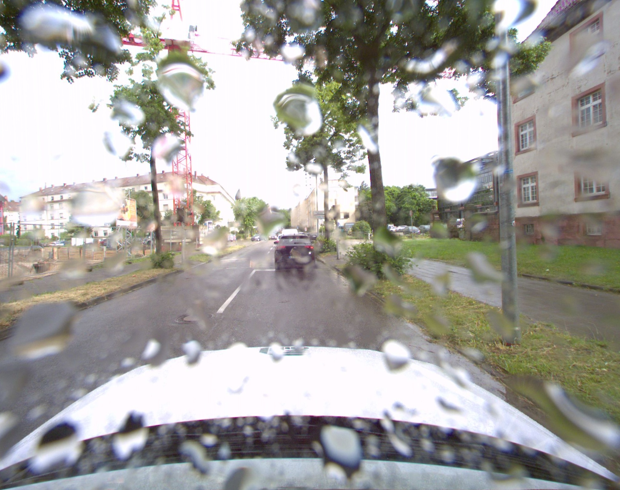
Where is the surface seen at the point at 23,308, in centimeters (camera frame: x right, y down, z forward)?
(-586, 128, 562)

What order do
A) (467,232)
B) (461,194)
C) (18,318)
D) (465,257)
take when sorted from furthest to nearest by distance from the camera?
(461,194) → (467,232) → (465,257) → (18,318)

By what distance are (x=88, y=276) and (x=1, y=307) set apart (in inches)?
215

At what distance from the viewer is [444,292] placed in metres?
6.82

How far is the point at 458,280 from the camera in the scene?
8.54m

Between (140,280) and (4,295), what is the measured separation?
349 cm

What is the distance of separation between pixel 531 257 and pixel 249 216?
67.4 m

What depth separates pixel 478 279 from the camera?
8.37 meters

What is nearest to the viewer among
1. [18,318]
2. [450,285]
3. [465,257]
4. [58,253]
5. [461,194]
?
[18,318]

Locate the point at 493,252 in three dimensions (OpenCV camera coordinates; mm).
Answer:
(7584, 275, 13582)

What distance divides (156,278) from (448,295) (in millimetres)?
9653

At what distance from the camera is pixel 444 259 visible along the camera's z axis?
42.5ft

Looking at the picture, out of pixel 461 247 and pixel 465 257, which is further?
pixel 461 247

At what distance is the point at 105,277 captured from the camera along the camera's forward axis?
10.4 meters

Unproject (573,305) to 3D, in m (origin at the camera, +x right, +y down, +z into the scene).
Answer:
(4.40, 0.99, 5.65)

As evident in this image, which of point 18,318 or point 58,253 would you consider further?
point 58,253

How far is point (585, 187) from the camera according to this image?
16.7 m

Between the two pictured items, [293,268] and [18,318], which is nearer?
[18,318]

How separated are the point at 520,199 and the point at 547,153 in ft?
10.2

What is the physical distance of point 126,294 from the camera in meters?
8.38

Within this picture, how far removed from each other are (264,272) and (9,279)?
27.8ft

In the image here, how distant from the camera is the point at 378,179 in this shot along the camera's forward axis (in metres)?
9.48

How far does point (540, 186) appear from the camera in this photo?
750 inches
